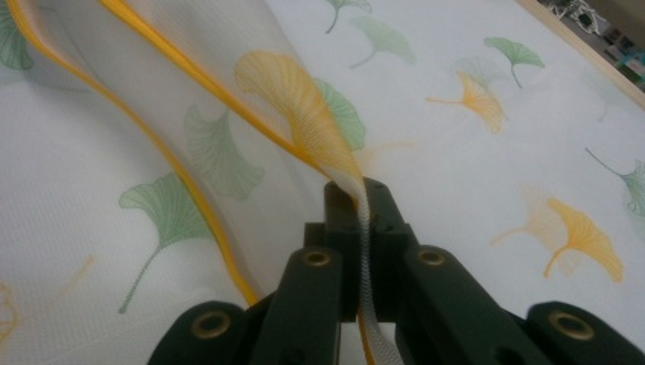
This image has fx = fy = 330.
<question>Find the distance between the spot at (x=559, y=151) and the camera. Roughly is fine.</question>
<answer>23 cm.</answer>
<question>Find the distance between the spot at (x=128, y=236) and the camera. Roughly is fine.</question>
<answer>14 cm.</answer>
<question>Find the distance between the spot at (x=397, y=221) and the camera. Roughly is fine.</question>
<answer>8 cm.</answer>
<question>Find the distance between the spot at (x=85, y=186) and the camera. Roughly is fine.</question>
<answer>14 cm.</answer>
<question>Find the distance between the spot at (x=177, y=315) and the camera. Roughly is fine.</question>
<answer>13 cm.</answer>
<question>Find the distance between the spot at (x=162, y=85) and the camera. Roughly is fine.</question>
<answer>16 cm.</answer>
